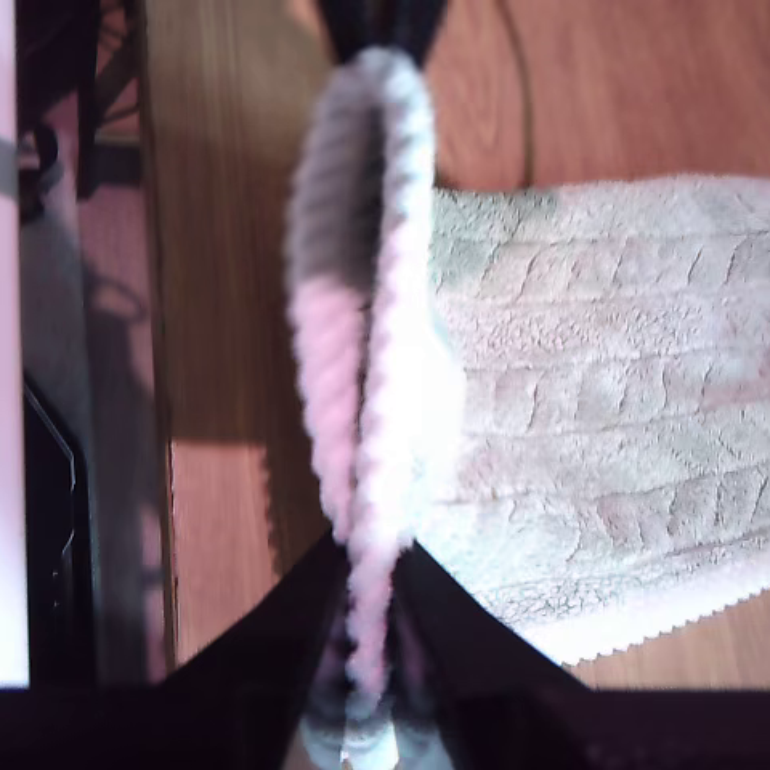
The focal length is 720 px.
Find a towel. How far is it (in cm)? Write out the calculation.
Location: (653, 332)
Edges: (636, 183), (636, 642)
Apparent size = 642 - 183 = 459 px
Physical size ≈ 15.6 cm
Depth = focal length · physical size / apparent size = 720 · 15.6 / 459 = 24.5 cm
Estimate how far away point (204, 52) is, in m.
0.220
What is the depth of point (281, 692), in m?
0.072
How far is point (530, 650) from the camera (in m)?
0.086
